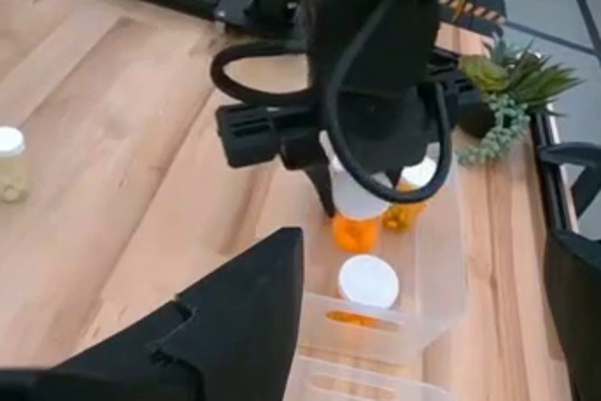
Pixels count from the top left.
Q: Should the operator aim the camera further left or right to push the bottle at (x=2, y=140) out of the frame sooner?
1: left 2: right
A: 2
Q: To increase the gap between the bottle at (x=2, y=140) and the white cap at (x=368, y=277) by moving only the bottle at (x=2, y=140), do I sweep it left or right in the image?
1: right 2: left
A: 2
